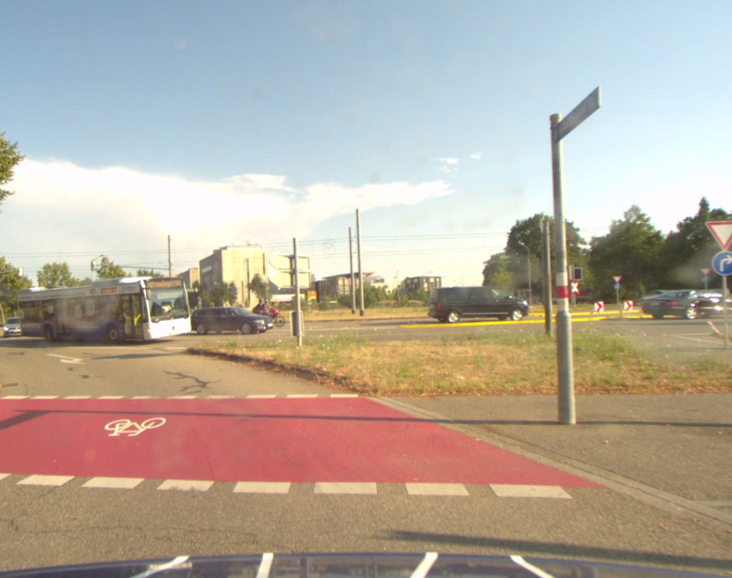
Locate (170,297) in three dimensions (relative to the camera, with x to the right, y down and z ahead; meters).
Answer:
(-8.88, 0.37, 20.41)

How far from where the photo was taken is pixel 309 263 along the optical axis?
15.4 meters

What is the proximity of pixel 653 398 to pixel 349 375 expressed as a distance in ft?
15.7

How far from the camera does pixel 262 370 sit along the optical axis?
460 inches

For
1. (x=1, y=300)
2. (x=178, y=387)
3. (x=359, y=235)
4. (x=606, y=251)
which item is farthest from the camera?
(x=606, y=251)

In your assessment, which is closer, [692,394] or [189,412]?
[189,412]

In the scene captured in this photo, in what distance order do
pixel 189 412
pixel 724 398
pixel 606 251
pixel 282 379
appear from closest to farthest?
1. pixel 189 412
2. pixel 724 398
3. pixel 282 379
4. pixel 606 251

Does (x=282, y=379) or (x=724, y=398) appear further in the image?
(x=282, y=379)

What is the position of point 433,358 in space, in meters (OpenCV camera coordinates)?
(1.49, 1.75, 12.53)

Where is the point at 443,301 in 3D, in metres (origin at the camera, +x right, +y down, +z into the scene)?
(3.77, 0.74, 27.62)

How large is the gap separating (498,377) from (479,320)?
66.7ft

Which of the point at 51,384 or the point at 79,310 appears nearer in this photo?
the point at 51,384

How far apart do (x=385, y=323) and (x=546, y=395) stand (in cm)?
2122

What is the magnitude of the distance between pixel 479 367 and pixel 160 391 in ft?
20.9

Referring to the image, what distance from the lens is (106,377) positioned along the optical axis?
1134 centimetres

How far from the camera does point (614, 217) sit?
75.9 m

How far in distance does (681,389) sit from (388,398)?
14.2 feet

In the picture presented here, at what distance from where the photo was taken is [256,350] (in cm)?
1447

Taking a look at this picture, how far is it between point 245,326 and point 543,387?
57.4ft

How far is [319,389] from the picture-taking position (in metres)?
9.17

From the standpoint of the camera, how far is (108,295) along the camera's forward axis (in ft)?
66.1

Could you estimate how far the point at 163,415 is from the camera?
7130 millimetres

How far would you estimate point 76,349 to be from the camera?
19.1 meters
